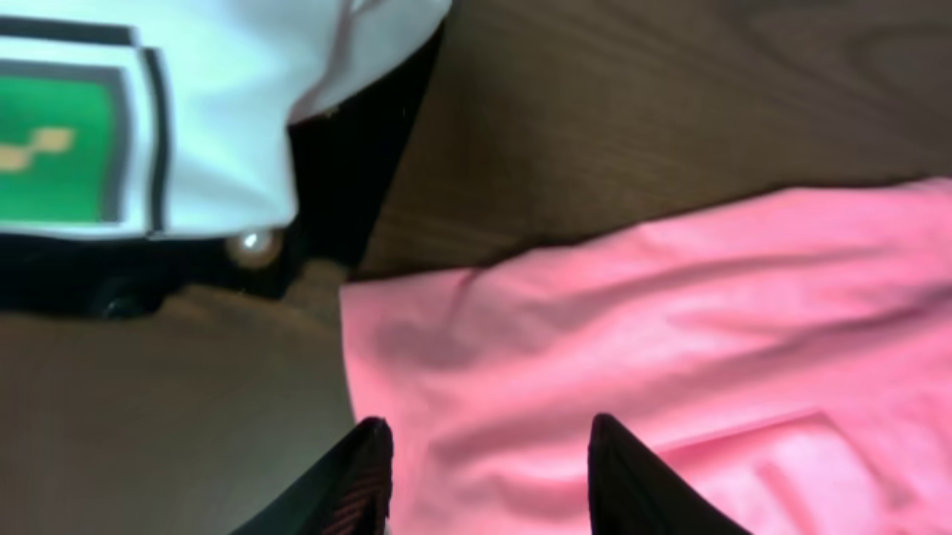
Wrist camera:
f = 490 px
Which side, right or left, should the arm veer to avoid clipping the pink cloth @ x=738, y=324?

Left

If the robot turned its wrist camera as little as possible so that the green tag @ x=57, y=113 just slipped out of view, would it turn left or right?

Right

